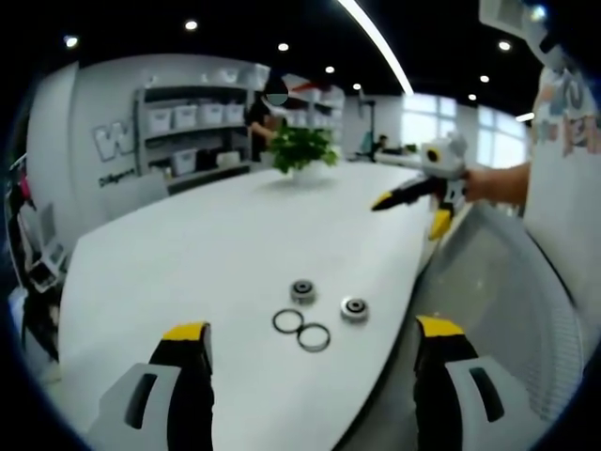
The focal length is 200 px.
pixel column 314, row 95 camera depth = 298.1 centimetres
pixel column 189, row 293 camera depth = 30.6 centimetres
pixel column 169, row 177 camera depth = 174.2 centimetres
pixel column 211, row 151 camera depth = 212.7 centimetres
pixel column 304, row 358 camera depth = 21.3 centimetres
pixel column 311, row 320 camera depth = 27.0 centimetres
